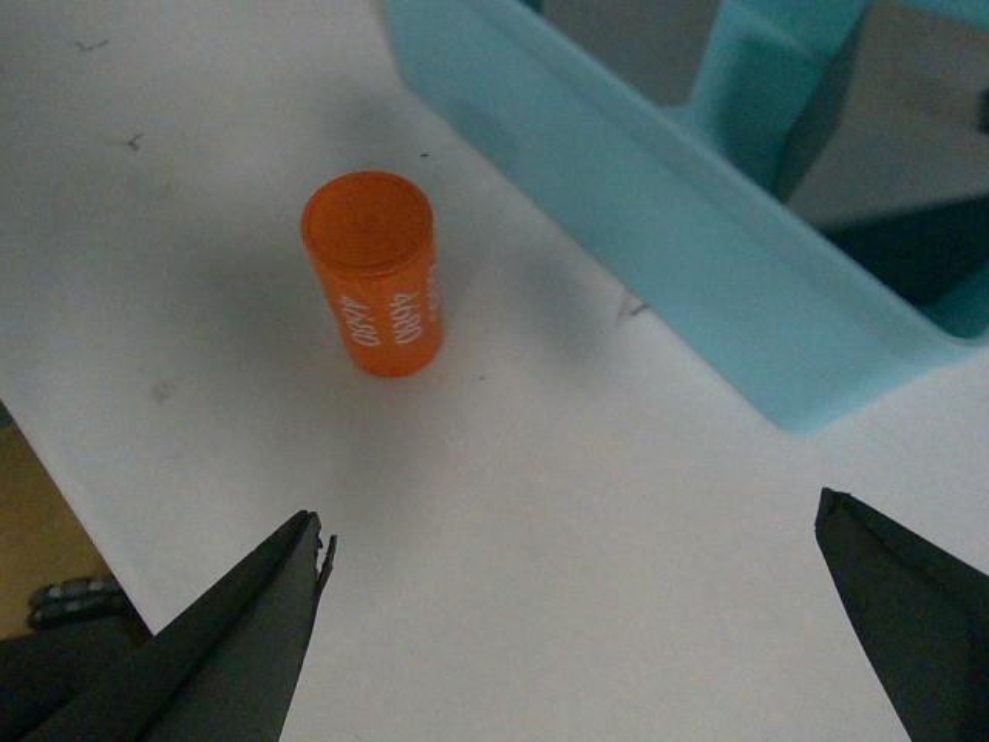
Not the length, the width: how wide is the orange cylinder (cm)? A rough figure will do.

4 cm

How far is the orange cylinder from me, looking through this camera (cm)? A rough figure will do.

21 cm

